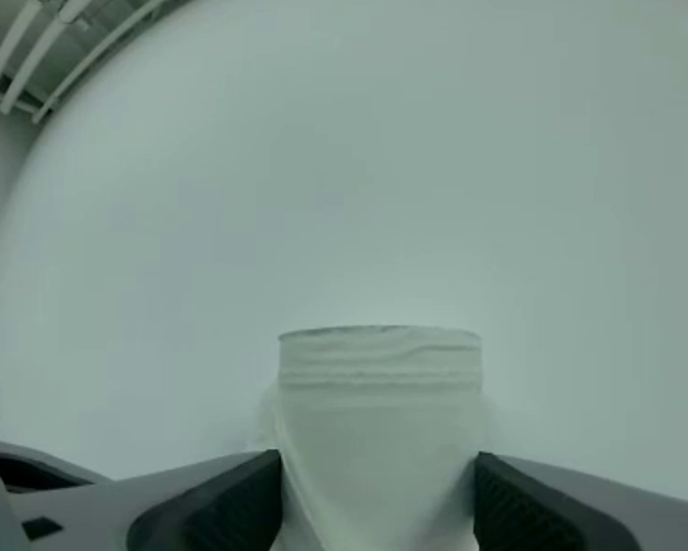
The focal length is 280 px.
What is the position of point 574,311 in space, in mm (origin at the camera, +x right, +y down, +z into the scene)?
(142, 18, 139)

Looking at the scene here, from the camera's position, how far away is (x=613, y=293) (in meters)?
0.133

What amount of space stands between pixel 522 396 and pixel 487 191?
0.138 m

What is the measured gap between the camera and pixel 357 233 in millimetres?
194

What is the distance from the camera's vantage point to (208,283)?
217mm

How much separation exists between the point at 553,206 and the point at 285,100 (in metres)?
0.236

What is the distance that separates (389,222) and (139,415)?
0.898ft

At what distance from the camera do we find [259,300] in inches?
7.93

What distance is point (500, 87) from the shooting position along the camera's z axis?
197mm

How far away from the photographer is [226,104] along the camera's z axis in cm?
25.7

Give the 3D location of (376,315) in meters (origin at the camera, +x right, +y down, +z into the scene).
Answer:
(0.020, 0.025, 0.174)

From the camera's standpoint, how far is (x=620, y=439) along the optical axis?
107 millimetres

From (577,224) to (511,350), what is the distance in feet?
0.331

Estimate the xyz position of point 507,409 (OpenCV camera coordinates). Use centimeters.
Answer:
(9.6, 7.7, 13.4)

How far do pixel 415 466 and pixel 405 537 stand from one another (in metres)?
0.029

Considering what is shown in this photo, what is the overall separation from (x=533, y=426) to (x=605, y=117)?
261 mm

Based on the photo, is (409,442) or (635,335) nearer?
(409,442)

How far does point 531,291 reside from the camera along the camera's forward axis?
0.150 metres

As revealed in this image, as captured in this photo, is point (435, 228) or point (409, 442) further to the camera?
point (435, 228)

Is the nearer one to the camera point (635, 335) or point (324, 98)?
point (635, 335)

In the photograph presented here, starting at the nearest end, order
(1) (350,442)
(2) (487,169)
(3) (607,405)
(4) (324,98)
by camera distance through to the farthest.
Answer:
1. (1) (350,442)
2. (3) (607,405)
3. (2) (487,169)
4. (4) (324,98)

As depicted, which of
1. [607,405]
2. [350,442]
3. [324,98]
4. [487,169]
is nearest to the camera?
[350,442]

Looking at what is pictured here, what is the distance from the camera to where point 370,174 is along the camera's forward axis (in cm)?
20.2
